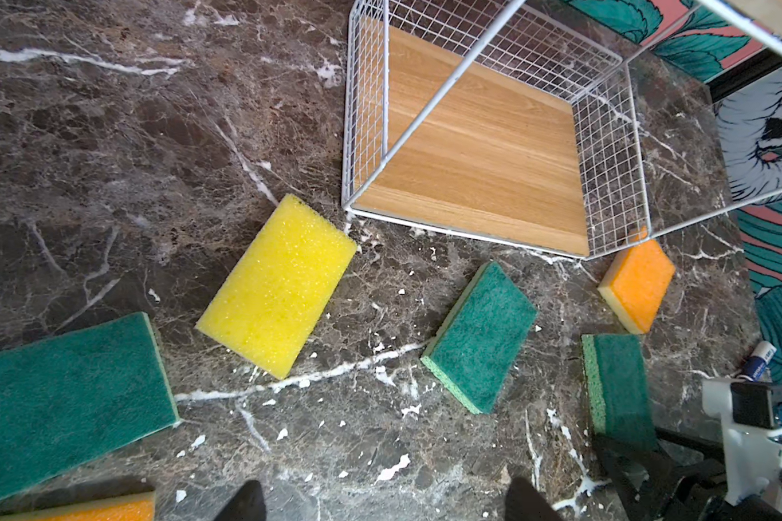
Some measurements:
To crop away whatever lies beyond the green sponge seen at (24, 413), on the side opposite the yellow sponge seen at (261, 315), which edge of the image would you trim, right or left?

left

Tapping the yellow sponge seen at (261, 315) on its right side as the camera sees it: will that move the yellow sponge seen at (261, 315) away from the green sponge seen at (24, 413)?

no

